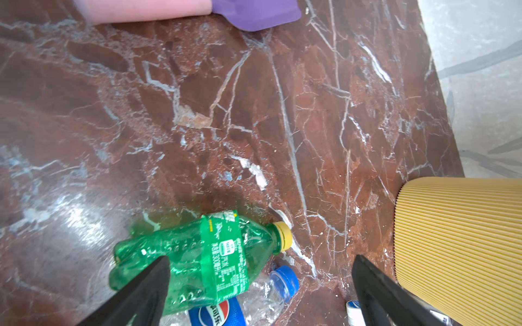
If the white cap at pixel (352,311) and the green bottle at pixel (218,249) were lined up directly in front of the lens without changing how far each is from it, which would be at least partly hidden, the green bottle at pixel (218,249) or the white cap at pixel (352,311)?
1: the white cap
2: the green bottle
1
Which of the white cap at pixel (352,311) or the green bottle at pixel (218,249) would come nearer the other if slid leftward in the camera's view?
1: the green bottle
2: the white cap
2
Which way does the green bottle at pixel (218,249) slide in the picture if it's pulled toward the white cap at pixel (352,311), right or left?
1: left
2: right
2
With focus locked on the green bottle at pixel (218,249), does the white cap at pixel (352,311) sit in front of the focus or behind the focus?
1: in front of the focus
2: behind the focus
2
